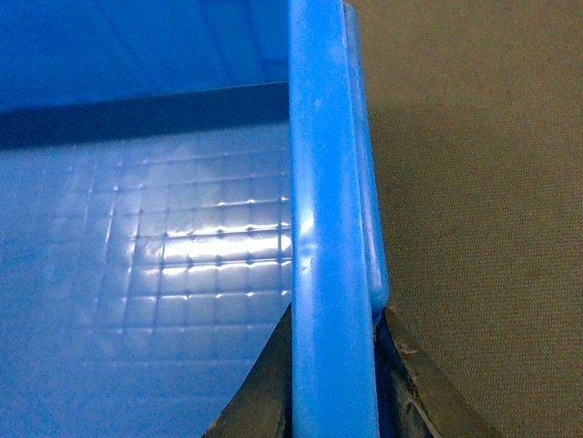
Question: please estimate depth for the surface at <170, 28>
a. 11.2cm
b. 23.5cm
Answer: b. 23.5cm

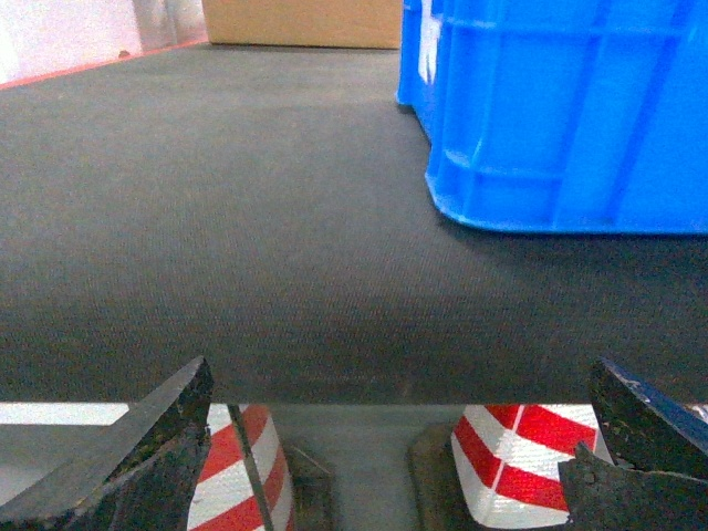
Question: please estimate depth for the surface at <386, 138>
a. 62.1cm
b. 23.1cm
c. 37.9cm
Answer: c. 37.9cm

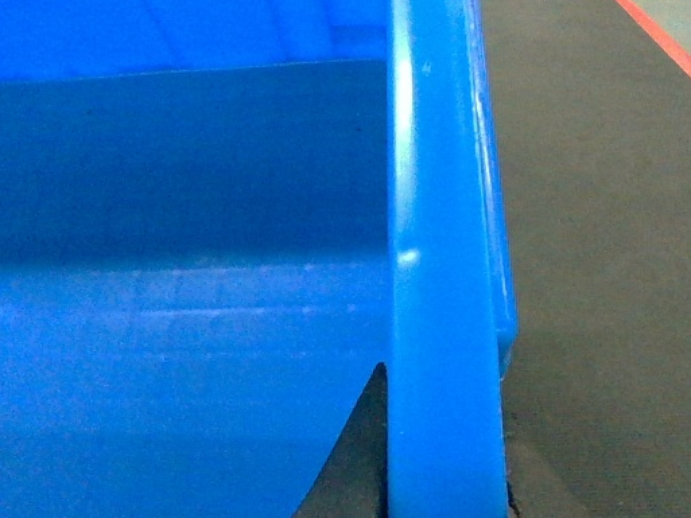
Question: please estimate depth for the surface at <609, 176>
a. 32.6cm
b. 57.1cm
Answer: b. 57.1cm

